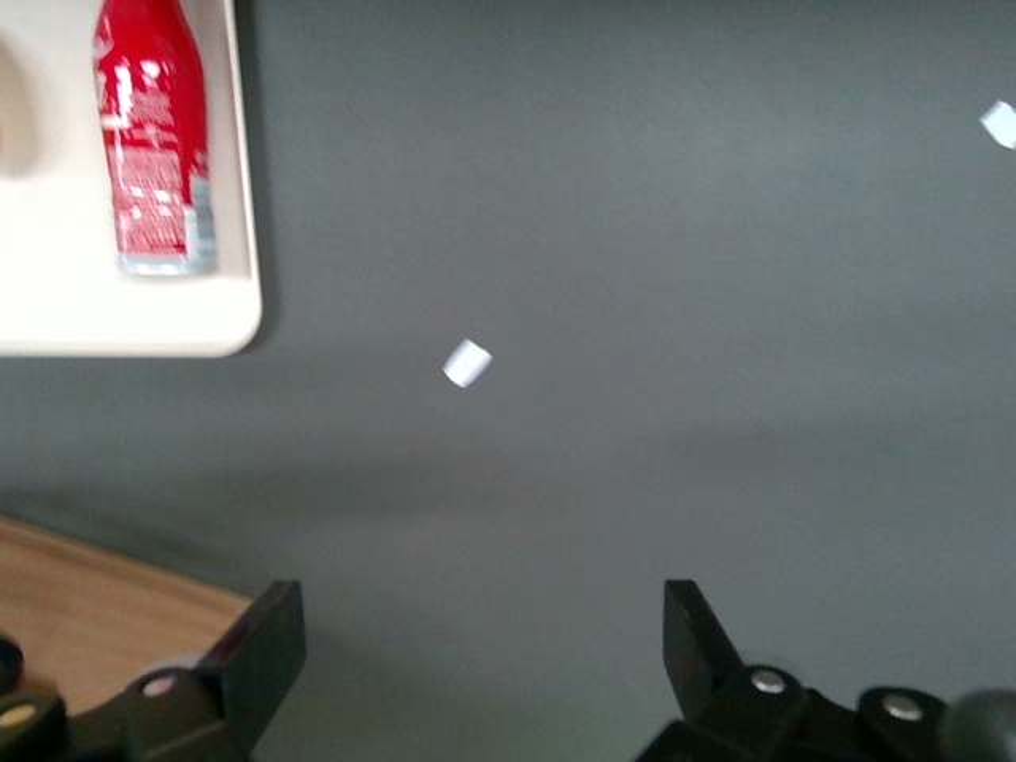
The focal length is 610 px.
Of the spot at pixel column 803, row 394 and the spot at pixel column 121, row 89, the spot at pixel column 121, row 89 is higher.
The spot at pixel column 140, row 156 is 4.8 centimeters above the table.
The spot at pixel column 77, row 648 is 8.7 centimeters above the table.
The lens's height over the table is 39.9 centimeters.
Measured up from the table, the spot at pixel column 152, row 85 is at 4.6 centimeters.
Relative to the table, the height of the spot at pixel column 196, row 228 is 3.7 centimeters.
